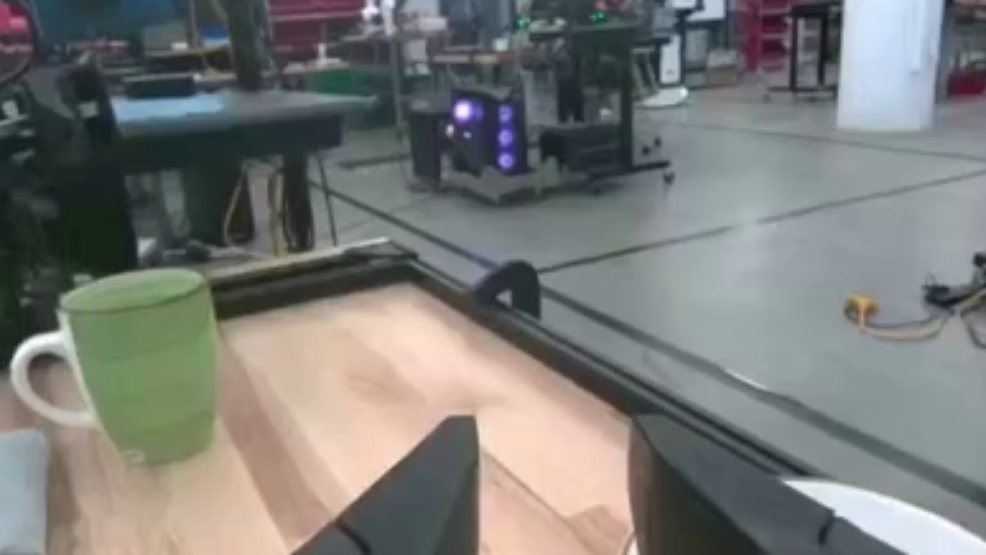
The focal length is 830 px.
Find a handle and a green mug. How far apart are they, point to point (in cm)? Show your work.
Handle: pixel (49, 344), depth ≈ 48.2 cm
Green mug: pixel (133, 339), depth ≈ 46.8 cm
Gap across the image ≈ 5.6 cm
Depth gap = 48.2 - 46.8 = 1.4 cm
Distance = √(gap across the image² + depth gap²) = √(5.6² + 1.4²) = 5.8 cm
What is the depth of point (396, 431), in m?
0.532
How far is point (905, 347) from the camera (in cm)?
270.9
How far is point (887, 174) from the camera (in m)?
4.761
